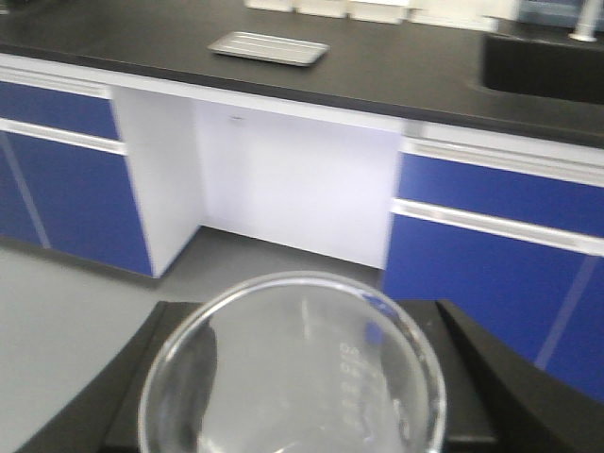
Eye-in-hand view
distance camera pixel (58, 108)
Answer:
114 centimetres
Can you measure pixel (366, 149) to the grey floor near (57, 302)?
Answer:
104 centimetres
Depth of pixel (56, 342) from the viewer?
Answer:
132 centimetres
How much distance separates the camera from the silver tray?
Answer:
108 centimetres
